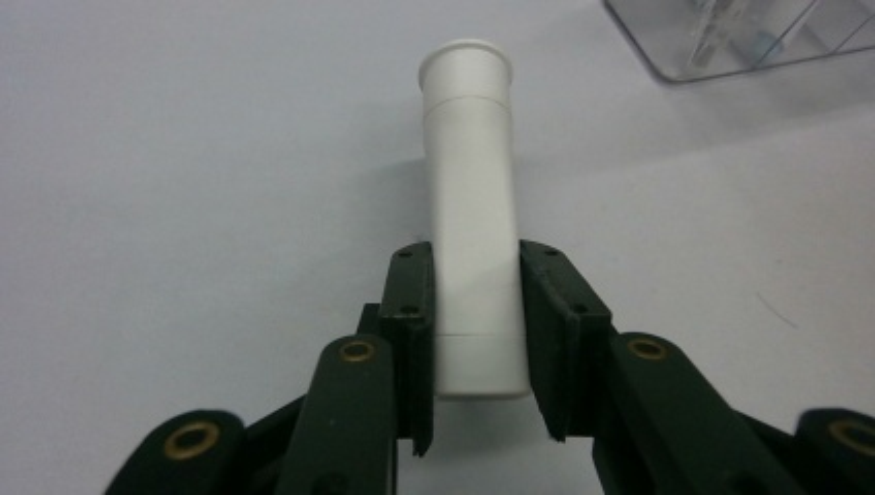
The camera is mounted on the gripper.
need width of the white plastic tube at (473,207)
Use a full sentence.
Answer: Edge to edge, the white plastic tube at (473,207) spans 1.6 cm.
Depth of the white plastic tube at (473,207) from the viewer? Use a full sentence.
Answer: The depth of the white plastic tube at (473,207) is 8.6 cm.
